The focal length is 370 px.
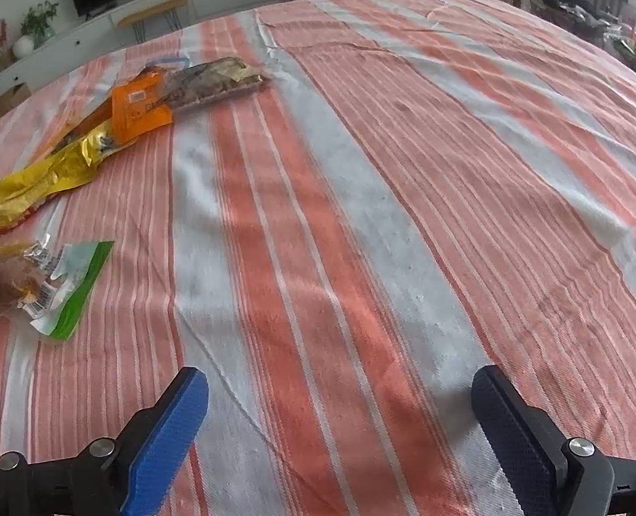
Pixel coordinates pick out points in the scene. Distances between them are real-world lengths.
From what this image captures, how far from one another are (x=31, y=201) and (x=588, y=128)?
39.4cm

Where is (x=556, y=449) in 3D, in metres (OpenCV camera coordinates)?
(0.054, 0.043, 0.062)

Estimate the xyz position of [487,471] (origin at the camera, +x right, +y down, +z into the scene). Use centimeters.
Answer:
(5.2, 6.6, 9.1)

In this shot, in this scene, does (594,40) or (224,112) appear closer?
(224,112)

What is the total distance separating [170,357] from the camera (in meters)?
0.13

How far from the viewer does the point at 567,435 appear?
0.299 ft

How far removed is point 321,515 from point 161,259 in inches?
4.99

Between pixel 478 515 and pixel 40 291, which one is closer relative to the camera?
pixel 478 515

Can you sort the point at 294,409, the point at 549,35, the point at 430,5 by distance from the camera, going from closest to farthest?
the point at 294,409
the point at 549,35
the point at 430,5

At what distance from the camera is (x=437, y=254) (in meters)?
0.14

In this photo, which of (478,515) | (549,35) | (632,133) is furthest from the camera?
(549,35)

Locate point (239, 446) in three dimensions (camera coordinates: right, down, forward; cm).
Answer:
(-2.6, 6.1, 10.6)

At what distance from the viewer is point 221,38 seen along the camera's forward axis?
1.207 ft

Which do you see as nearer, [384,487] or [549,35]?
[384,487]

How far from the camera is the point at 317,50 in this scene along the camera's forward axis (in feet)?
0.97

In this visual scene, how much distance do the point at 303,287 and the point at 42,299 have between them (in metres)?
0.13

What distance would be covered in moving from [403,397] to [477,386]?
0.02 meters

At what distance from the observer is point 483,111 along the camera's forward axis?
210mm

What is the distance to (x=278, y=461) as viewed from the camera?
102mm

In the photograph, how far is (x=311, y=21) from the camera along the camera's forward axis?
0.36 meters

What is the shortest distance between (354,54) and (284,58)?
0.202 feet

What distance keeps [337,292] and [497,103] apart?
18.5 centimetres

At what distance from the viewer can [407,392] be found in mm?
112
